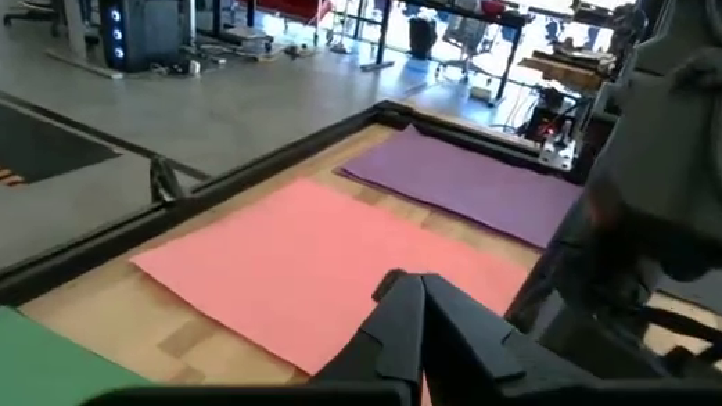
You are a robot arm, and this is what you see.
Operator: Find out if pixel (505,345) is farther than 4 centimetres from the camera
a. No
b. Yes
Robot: b.
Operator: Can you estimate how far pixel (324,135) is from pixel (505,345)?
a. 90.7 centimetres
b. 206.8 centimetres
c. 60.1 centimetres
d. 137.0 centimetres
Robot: c.
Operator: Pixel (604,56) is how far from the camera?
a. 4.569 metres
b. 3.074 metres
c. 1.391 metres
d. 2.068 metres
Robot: d.
